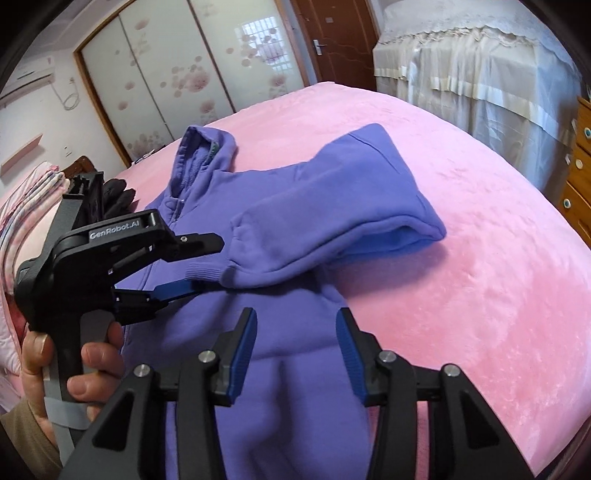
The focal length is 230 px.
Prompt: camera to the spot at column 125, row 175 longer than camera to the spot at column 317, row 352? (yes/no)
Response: Yes.

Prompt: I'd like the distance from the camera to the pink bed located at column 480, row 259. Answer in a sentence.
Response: From the viewpoint of this photo, the pink bed located at column 480, row 259 is 14.7 centimeters away.

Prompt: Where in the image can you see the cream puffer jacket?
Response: The camera can't see the cream puffer jacket from here.

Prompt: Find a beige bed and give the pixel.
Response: This photo doesn't show any beige bed.

